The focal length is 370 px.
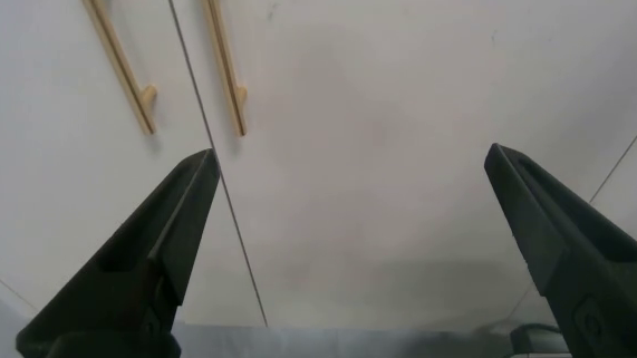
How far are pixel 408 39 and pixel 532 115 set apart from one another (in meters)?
0.131

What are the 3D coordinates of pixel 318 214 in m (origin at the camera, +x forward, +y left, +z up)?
(0.409, 0.000, -0.040)

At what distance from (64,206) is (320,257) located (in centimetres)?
30.8

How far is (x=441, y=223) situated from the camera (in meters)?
0.410

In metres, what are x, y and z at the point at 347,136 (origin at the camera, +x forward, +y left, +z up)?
(0.325, -0.026, 0.038)

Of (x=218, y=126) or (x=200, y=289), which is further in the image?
(x=200, y=289)

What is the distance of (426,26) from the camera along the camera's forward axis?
249mm

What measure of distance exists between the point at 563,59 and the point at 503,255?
0.271 meters

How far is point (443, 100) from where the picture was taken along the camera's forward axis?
293mm

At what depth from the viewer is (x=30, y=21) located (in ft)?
0.859

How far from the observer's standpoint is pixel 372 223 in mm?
416

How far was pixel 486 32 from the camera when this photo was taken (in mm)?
251

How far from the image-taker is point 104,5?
0.251 metres

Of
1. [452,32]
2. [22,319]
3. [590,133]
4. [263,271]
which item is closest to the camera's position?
[452,32]

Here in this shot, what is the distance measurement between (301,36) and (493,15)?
0.133m

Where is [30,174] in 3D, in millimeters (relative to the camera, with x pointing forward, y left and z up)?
(383, 302, 5)

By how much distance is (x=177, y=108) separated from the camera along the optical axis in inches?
12.27

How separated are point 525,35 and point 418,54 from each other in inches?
2.95

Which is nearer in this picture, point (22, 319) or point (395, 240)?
point (395, 240)

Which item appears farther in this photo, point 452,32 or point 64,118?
point 64,118

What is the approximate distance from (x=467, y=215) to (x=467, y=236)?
0.042 m

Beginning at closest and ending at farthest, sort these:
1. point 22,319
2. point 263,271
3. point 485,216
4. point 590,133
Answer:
point 590,133, point 485,216, point 263,271, point 22,319

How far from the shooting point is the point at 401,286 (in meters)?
0.520
